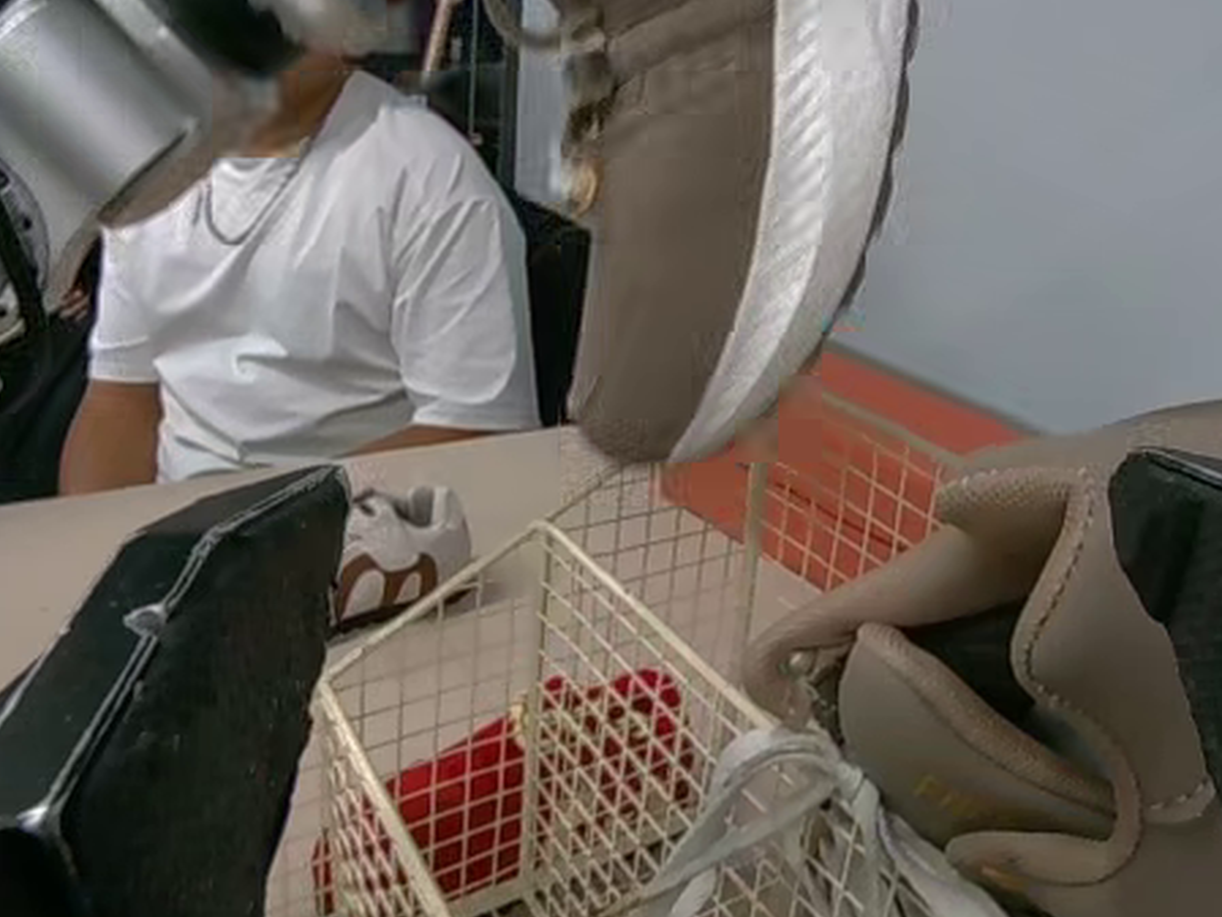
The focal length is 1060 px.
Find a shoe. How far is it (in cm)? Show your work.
Position in the image: (409, 540)
Endpoints: (370, 490), (409, 606)
Size in pixels = √((409 − 370)² + (606 − 490)²) = 122 px
Physical size ≈ 6.8 cm
Depth = focal length × physical size / size in pixels = 1060 × 6.8 / 122 = 59.1 cm
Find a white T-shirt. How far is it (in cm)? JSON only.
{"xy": [366, 319], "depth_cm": 92.3}
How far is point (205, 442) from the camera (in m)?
0.955
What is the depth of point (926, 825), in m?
0.197
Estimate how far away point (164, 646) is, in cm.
6.6
